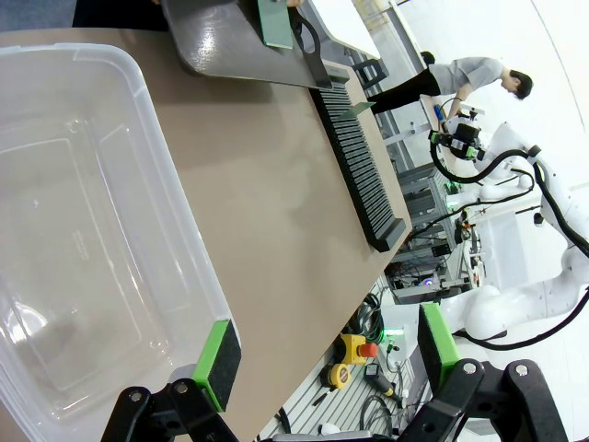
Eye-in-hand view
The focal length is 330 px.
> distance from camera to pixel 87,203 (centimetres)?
30.3 centimetres.
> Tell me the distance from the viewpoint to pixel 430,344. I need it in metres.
0.112 metres.
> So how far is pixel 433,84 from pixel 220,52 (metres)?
2.254 metres.
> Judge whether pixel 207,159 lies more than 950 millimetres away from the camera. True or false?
False.
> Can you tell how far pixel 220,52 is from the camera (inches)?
17.0 inches.
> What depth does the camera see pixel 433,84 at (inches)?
86.5 inches.
